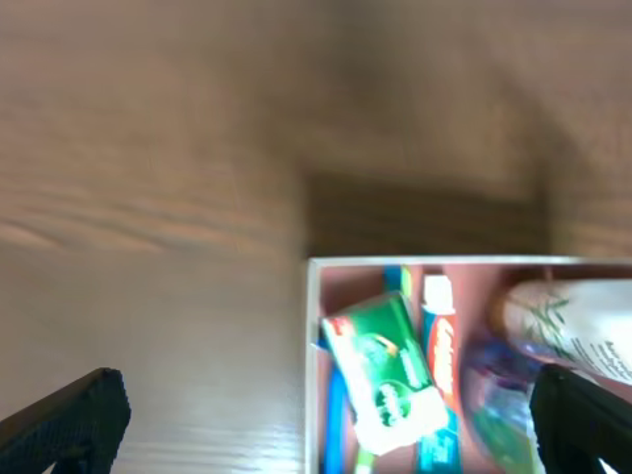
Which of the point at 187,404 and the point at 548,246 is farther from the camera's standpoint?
the point at 548,246

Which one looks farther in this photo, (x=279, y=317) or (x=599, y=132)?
(x=599, y=132)

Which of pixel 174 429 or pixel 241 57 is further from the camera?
pixel 241 57

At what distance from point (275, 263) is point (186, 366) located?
0.311 feet

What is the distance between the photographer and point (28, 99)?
12.00 inches

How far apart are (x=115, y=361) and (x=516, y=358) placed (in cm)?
27.1

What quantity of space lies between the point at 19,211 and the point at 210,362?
0.559 ft

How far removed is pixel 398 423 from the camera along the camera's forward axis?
262 mm

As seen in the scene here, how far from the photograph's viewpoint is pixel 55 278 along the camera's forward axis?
0.971 ft

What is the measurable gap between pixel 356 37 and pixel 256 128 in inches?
4.18

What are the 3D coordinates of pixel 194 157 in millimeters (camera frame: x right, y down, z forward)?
(-89, -58, 311)

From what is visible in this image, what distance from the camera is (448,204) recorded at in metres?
0.324

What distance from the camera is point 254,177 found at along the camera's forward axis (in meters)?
0.314

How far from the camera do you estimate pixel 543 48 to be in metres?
0.343

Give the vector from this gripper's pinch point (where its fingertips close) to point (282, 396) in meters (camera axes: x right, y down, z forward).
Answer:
(-0.024, 0.079, 0.207)

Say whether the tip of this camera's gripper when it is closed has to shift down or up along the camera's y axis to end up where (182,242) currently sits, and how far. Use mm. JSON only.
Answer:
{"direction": "up", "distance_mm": 30}

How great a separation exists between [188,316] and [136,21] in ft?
0.724

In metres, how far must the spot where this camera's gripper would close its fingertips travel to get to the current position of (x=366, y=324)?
0.180

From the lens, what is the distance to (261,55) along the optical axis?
0.322m

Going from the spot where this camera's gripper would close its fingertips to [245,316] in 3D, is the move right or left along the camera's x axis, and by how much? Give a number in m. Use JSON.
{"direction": "left", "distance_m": 0.050}

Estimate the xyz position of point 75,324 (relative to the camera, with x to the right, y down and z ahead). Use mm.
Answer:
(-166, 61, 294)

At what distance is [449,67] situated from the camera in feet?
1.096

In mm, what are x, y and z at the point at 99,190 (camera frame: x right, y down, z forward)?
(-154, -33, 304)

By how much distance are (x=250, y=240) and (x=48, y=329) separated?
0.151 metres

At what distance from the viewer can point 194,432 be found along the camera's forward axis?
0.967ft
